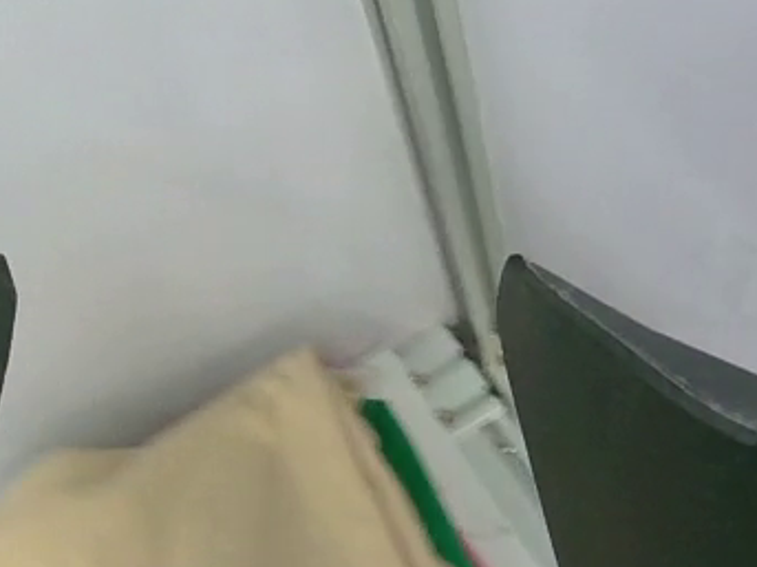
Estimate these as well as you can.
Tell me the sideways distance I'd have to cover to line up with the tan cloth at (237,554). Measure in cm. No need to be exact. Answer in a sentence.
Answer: The off-center distance of the tan cloth at (237,554) from the gripper centerline is 1 cm left.
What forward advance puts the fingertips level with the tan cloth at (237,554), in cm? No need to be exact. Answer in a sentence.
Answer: The along-axis distance from the fingertips to the tan cloth at (237,554) works out to 4 cm.
